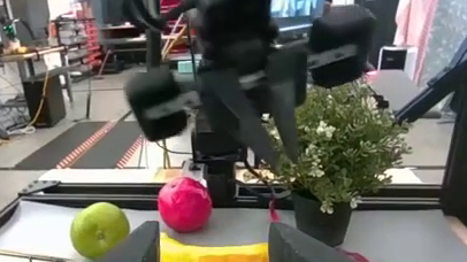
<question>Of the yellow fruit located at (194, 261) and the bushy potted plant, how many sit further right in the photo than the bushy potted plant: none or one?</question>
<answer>none</answer>
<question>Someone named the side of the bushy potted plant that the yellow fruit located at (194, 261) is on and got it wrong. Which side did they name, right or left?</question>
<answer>right</answer>
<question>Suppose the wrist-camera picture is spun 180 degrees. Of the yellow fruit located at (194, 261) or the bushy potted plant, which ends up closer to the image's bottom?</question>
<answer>the bushy potted plant</answer>
